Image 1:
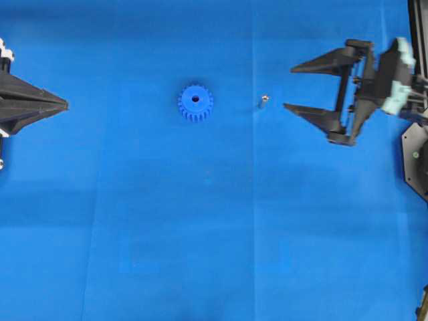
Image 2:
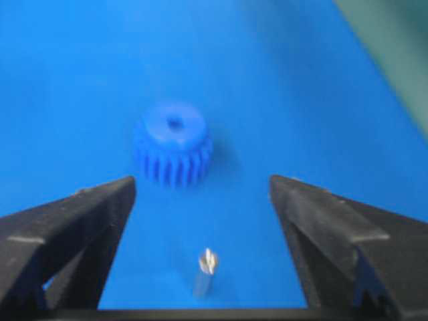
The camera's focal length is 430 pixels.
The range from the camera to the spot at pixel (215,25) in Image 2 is 0.529 meters.
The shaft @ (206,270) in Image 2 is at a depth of 0.273 meters.
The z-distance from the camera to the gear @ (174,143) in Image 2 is 0.331 meters.
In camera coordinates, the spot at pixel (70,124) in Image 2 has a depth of 0.382 meters.
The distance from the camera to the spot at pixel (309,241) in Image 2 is 0.109 meters.
